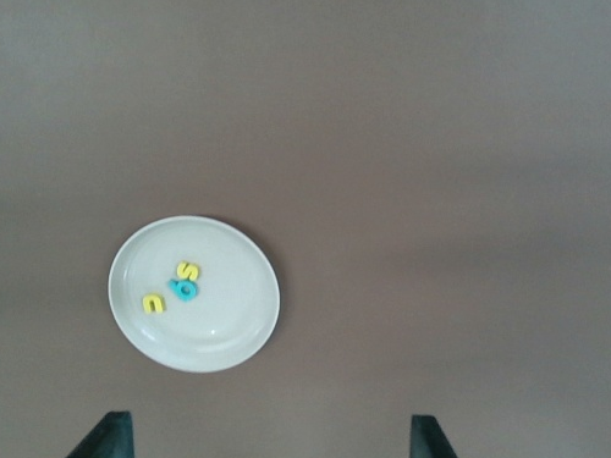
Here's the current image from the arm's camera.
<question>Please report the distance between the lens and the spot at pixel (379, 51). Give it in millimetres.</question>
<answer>489</answer>
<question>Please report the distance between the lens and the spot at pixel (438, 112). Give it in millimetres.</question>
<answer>507</answer>
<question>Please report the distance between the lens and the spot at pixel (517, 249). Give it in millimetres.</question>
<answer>551</answer>
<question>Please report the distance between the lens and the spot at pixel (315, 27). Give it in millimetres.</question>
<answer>483</answer>
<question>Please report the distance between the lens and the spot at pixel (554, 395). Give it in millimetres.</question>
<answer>608</answer>
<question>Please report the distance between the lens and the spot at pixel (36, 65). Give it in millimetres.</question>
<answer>493</answer>
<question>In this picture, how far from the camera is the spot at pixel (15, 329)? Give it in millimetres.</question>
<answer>584</answer>
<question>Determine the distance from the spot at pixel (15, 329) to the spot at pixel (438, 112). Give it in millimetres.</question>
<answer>567</answer>
